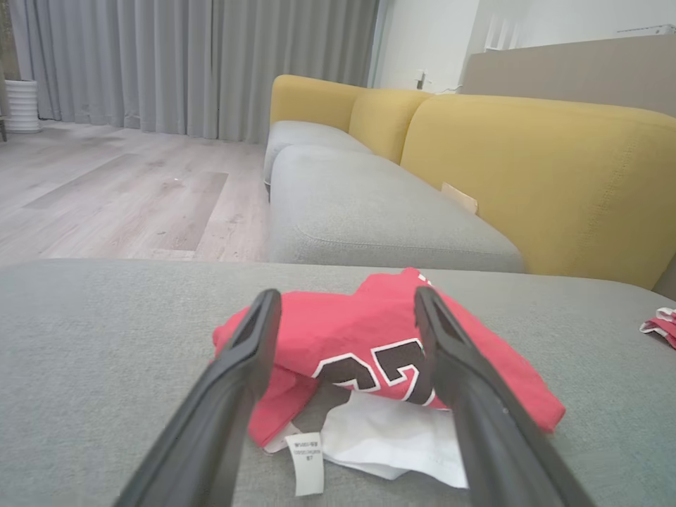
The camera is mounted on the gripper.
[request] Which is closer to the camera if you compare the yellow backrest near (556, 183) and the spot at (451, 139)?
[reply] The yellow backrest near (556, 183)
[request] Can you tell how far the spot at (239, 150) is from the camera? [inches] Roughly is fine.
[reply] 123 in
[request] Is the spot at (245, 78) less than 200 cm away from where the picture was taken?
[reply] No
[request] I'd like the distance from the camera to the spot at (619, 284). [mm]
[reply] 631 mm
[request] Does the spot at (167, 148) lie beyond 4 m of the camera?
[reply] No
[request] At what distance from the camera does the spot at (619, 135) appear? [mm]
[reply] 665 mm
